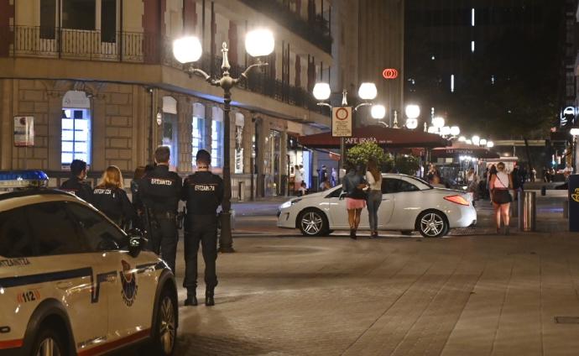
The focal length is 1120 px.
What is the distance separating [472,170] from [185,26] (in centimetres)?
1628

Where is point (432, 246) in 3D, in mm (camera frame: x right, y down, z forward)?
(2851, 1363, 22219)

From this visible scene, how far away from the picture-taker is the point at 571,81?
79312 millimetres

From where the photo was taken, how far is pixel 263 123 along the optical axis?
161 feet

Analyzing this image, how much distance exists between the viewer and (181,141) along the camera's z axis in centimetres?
3781

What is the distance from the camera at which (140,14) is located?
113ft

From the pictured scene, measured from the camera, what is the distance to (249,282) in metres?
15.5

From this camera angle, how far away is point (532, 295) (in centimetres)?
1384

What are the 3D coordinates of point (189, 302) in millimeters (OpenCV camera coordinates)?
(-1176, 1462, 13078)

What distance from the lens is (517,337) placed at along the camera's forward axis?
34.9 ft

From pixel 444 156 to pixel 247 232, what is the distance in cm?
3528

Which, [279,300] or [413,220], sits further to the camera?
[413,220]

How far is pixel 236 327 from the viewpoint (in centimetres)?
1145

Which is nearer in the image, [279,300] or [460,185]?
[279,300]

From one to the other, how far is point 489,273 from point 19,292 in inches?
441

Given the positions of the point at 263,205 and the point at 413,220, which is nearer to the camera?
the point at 413,220

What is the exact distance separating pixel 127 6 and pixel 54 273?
27994 millimetres

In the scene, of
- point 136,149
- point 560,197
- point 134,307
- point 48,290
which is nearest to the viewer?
point 48,290

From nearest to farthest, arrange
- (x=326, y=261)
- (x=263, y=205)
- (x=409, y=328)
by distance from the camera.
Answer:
(x=409, y=328) → (x=326, y=261) → (x=263, y=205)

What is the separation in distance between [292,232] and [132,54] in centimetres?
995

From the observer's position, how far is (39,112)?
33281 millimetres

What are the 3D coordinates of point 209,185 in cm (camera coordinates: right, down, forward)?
(-92, 8, 1282)

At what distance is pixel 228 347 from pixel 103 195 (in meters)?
4.74
